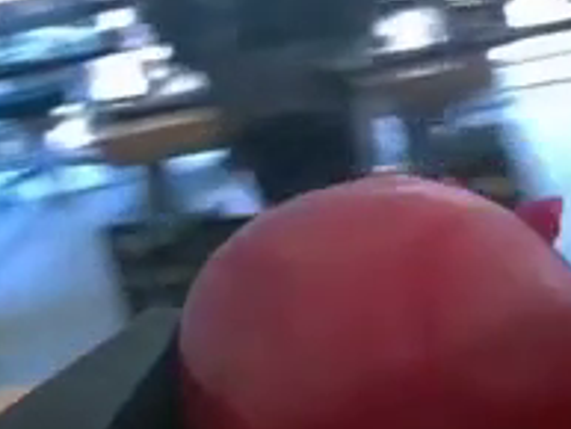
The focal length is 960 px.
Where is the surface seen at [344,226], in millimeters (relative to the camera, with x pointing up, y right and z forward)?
(-1, 6, 95)

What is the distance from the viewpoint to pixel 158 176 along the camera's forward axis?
2.014 m

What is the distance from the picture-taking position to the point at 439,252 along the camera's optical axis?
91 millimetres

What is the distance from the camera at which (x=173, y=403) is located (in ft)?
0.308

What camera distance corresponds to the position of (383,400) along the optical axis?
8.4cm

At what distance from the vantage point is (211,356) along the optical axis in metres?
0.092

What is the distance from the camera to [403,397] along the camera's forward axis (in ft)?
0.275

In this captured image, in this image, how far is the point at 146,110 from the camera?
2070mm

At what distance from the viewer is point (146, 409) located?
0.085m

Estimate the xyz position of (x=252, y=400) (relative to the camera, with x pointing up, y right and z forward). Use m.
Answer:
(-0.017, -0.003, 0.088)

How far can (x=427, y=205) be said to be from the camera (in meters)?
0.097
